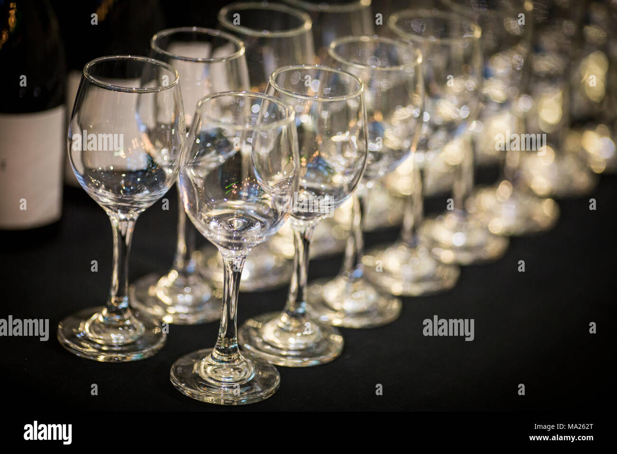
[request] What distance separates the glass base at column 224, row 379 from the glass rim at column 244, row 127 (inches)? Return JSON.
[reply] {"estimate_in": 6.4}
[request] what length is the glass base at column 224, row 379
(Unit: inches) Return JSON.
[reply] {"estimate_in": 2.7}
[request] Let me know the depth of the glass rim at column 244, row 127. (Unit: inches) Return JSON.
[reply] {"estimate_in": 32.7}
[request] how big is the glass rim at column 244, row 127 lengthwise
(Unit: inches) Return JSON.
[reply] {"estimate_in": 2.3}
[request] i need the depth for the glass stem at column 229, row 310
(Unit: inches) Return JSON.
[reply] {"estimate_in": 34.8}
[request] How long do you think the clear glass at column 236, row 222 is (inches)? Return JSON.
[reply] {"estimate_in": 7.3}
